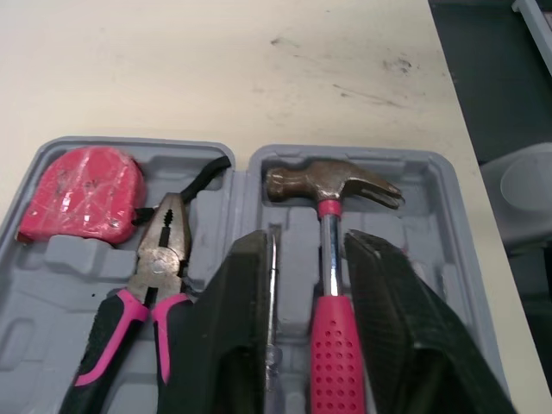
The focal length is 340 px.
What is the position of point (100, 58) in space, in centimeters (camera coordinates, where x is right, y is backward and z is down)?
(-14.7, -27.4, -12.3)

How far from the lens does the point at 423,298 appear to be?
0.218 ft

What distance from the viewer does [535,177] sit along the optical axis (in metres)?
0.294

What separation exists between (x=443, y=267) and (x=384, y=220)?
37 mm

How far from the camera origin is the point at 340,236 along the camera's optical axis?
180 mm

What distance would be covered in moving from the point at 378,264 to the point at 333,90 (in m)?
0.210

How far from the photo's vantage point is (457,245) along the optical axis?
0.174 m

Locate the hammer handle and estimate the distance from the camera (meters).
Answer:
(332, 361), 0.148 meters

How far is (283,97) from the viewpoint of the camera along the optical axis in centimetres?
25.4

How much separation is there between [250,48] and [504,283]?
0.810 feet

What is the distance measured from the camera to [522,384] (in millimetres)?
164

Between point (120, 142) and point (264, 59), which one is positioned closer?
point (120, 142)

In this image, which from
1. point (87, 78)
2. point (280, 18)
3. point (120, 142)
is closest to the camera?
point (120, 142)

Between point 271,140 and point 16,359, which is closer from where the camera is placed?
point 16,359

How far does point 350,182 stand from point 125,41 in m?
0.232

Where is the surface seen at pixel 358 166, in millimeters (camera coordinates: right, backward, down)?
(46, -201, -25)

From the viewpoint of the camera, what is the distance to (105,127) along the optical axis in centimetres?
23.8

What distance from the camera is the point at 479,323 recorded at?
0.154 metres
